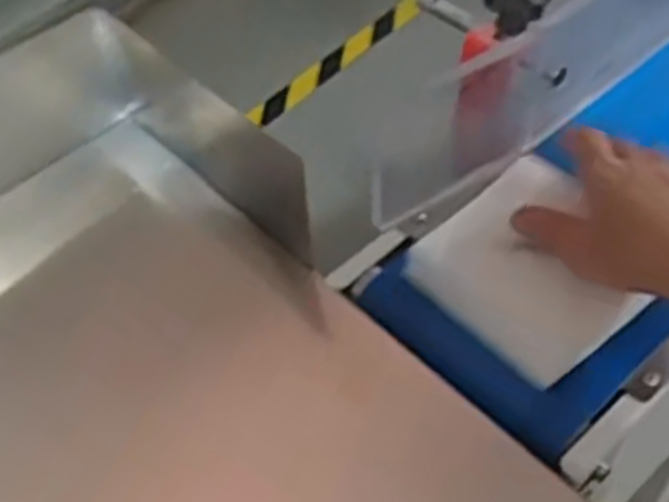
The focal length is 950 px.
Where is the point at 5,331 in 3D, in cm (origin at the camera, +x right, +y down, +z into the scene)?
(-22.9, 5.6, 65.3)

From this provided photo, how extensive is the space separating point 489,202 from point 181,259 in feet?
0.689

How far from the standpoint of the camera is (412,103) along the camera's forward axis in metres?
1.965

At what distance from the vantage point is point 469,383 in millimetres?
547

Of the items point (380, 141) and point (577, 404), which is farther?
point (380, 141)

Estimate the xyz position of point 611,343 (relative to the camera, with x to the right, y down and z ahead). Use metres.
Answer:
(0.154, 0.052, 0.531)

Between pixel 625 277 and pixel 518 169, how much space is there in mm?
131

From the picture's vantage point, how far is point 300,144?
2.003m

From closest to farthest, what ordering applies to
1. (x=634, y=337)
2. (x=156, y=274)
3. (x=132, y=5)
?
(x=634, y=337), (x=156, y=274), (x=132, y=5)

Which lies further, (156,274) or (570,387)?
(156,274)

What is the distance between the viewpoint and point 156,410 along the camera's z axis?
0.674 m

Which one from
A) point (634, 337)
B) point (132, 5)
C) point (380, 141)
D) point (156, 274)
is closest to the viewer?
point (634, 337)

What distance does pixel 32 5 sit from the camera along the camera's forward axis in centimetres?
234.9

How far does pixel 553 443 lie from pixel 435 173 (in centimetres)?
154.4

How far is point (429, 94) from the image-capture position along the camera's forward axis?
1.949m

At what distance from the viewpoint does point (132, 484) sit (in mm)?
684

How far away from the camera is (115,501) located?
686 millimetres

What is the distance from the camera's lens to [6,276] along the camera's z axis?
729 millimetres

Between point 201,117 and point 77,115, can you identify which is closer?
point 201,117

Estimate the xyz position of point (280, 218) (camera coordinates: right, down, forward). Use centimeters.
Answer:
(-3.4, -2.1, 59.9)

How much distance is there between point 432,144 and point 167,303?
142.6 cm

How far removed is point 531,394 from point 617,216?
0.109 meters

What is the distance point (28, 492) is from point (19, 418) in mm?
56
